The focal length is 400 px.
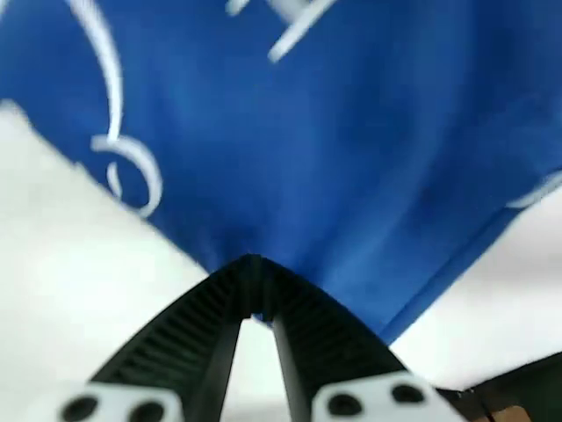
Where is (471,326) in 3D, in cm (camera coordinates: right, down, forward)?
(10.9, 6.5, 22.6)

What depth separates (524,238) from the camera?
0.188 metres

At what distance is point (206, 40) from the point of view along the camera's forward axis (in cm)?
13.3

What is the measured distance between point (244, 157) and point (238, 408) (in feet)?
0.617

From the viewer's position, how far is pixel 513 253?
7.62 inches

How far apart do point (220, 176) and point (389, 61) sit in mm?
74

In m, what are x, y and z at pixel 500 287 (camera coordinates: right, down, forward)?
(0.115, 0.040, 0.208)

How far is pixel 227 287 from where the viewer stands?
115 mm

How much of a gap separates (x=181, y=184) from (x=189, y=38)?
2.12 inches

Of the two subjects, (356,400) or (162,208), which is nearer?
(356,400)

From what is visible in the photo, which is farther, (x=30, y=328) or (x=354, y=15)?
(x=30, y=328)

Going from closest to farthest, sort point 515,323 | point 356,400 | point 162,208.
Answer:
1. point 356,400
2. point 162,208
3. point 515,323

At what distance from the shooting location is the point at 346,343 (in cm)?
9.1

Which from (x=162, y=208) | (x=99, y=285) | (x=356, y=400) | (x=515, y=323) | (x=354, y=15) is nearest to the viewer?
(x=356, y=400)

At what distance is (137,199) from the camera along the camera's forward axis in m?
0.161

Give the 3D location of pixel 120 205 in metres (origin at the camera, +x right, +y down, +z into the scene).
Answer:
(-0.066, -0.003, 0.165)

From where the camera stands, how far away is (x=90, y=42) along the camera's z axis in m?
0.129

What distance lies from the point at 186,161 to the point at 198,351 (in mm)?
83

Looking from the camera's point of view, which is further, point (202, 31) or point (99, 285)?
point (99, 285)

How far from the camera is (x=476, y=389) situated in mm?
265

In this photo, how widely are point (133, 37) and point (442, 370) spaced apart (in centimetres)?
24.8

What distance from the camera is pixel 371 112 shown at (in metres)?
0.146

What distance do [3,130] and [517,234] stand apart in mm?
218
